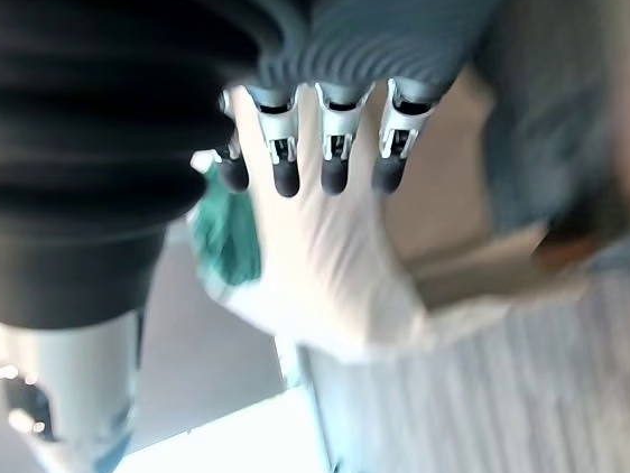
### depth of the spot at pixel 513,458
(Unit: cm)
Roughly 92.8 cm

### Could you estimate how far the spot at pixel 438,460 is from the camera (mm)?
Roughly 1255 mm

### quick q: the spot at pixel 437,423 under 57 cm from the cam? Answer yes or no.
No

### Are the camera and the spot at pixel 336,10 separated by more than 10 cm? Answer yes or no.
No

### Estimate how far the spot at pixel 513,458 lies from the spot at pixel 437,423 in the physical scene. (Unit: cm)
Roughly 29.8 cm

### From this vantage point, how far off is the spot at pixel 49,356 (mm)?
Roughly 58 mm

